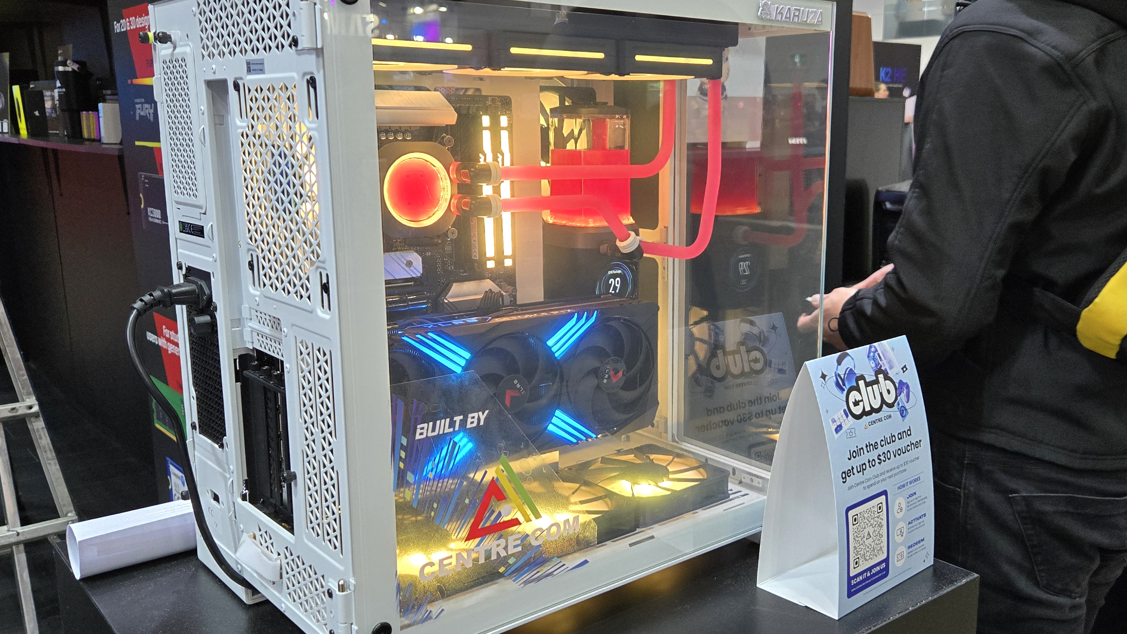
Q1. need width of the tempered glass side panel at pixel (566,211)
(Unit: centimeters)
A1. 42.7 cm

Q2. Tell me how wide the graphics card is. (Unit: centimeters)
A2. 10.6 cm

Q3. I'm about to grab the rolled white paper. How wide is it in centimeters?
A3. 3.9 cm

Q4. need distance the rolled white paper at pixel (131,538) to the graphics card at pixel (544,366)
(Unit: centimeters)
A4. 33.4 cm

